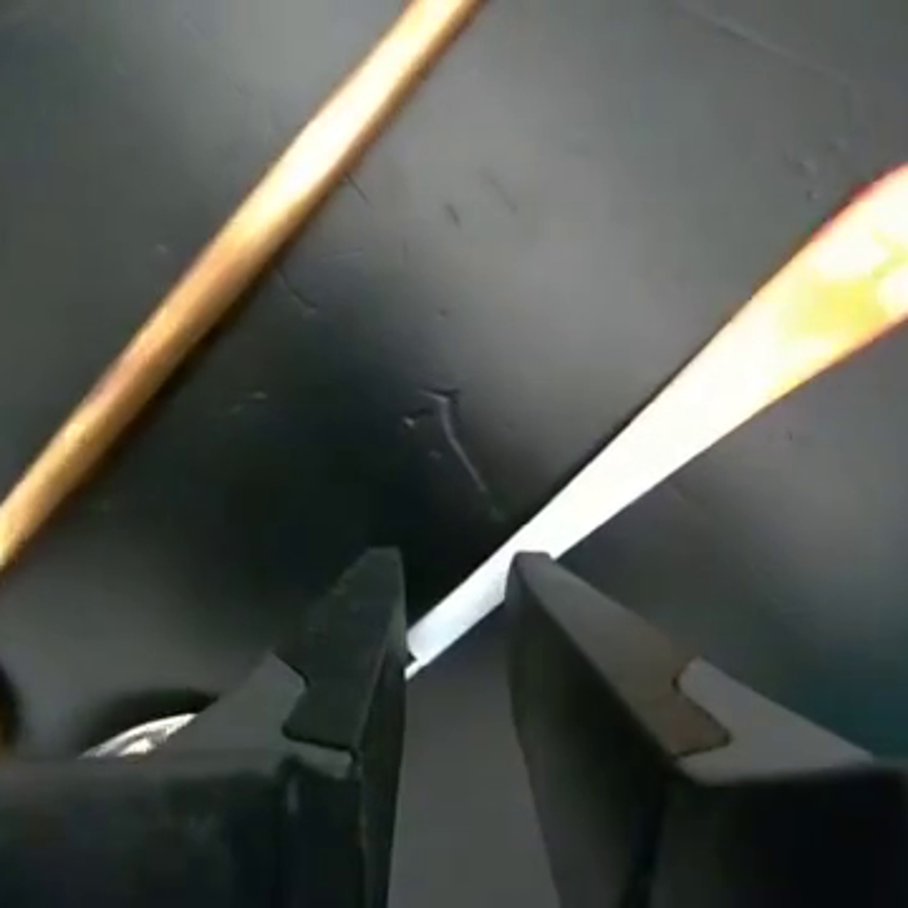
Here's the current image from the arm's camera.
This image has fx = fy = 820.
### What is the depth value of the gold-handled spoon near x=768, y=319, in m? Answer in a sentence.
I'd estimate 0.107 m.

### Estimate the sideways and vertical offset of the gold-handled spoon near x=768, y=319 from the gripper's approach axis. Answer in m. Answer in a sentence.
It's 0.039 m right and 0.034 m up.

